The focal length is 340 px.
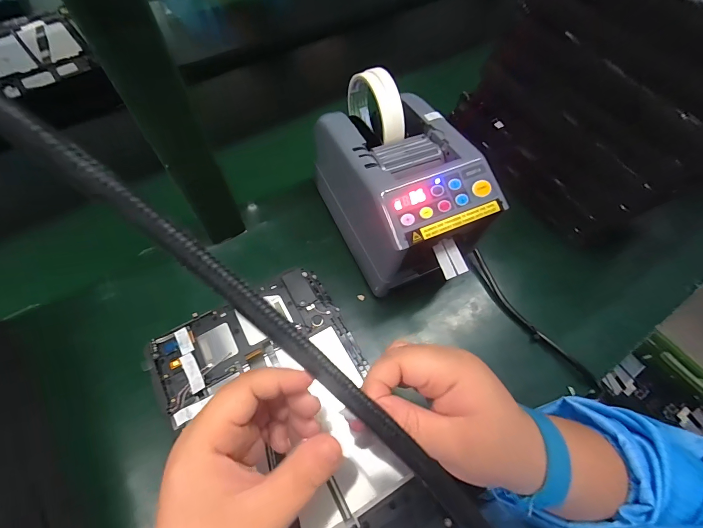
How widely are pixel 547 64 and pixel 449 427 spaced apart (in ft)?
1.234

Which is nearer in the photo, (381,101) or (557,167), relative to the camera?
(381,101)

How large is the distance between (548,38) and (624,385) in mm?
922

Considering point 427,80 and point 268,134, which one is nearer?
point 427,80

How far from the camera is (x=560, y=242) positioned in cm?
41.1

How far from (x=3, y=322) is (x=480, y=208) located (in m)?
0.474

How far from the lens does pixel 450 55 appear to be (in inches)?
44.02

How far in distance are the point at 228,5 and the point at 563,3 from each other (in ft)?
3.538

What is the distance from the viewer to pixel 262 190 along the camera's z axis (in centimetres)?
144.4

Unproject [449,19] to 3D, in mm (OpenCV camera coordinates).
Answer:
(313, -782, 1074)

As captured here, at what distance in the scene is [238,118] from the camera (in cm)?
126.9

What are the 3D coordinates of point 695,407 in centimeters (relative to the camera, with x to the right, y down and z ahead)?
(87.9, 36.5, 85.6)

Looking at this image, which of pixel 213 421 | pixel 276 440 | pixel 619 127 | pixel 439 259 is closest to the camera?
pixel 213 421

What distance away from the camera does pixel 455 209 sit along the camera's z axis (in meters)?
0.269

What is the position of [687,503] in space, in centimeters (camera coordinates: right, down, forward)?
(20.7, 14.7, 20.6)

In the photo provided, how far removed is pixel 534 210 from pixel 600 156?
0.312ft

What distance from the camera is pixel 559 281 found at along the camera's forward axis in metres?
0.417

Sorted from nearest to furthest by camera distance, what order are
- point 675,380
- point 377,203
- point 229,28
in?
point 377,203 → point 675,380 → point 229,28

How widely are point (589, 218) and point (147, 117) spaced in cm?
43.8

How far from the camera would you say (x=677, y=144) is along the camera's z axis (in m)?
0.294

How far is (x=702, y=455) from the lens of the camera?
9.84 inches

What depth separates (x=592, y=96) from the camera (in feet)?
1.074

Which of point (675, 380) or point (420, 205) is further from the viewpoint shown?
point (675, 380)
